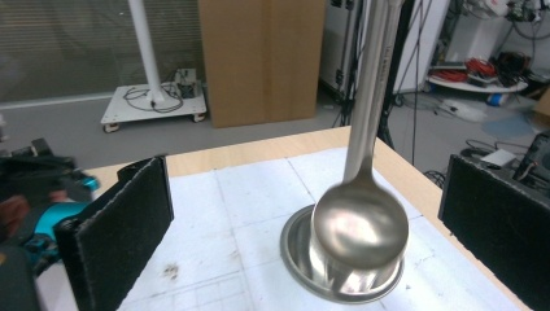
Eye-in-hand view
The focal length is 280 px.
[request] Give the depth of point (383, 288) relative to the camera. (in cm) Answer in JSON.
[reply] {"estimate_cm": 29.8}
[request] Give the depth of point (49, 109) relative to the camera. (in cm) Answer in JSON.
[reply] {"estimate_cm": 211.8}
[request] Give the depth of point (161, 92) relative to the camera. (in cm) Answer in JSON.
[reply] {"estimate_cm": 199.0}
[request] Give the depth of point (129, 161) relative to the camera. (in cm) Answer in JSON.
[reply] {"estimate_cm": 157.3}
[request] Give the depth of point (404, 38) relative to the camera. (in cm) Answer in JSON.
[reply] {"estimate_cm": 115.4}
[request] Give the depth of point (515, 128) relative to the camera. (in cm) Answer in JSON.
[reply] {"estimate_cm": 195.9}
